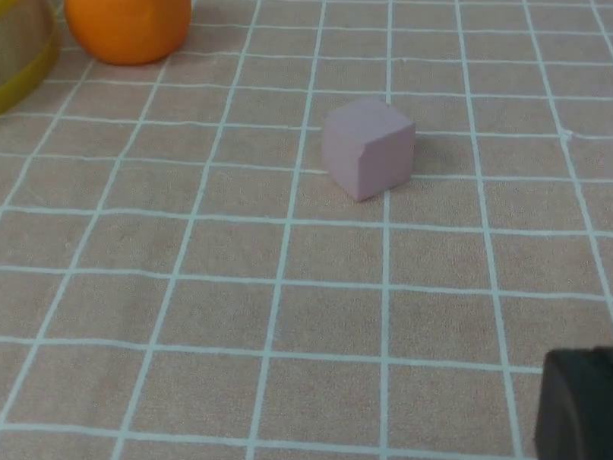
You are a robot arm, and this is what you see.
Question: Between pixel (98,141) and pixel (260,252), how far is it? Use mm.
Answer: Approximately 135mm.

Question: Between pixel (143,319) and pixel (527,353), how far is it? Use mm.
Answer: Approximately 163mm.

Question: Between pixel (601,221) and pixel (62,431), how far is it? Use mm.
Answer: Approximately 254mm.

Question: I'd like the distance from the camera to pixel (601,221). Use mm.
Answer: Approximately 327mm.

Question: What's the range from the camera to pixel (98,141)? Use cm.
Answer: Approximately 39.8cm.

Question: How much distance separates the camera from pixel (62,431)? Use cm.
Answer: Approximately 26.6cm.

